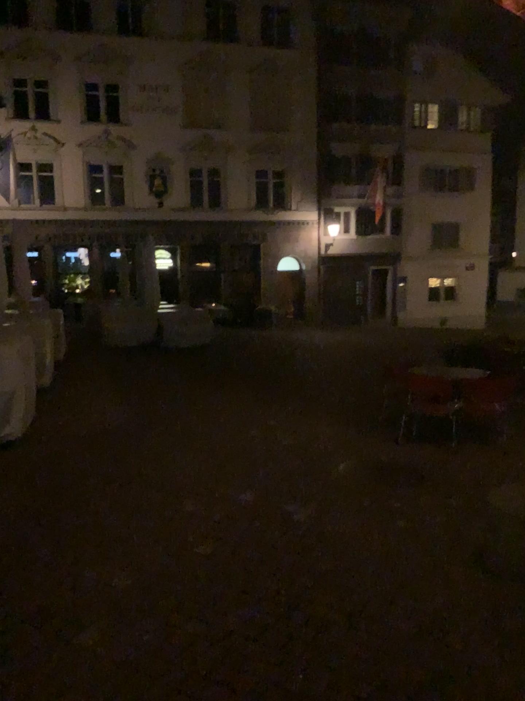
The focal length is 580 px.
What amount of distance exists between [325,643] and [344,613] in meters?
0.27

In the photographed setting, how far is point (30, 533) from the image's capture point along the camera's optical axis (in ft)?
11.4

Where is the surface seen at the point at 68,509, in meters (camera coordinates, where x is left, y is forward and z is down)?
(1.27, 3.85, 1.10)

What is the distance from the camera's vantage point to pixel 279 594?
2930mm

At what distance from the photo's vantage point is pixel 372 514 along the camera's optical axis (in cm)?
403

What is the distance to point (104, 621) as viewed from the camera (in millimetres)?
2609

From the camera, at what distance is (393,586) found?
3.07m

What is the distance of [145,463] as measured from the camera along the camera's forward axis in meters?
4.86

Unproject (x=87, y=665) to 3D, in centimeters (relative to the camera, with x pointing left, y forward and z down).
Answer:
(69, 232, 128)

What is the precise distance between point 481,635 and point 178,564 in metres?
1.55

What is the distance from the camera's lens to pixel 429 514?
4.07 m

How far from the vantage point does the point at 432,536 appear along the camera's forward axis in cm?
372

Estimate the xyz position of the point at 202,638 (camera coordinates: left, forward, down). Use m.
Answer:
(0.26, 2.53, 1.28)

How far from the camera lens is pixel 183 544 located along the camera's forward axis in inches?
135
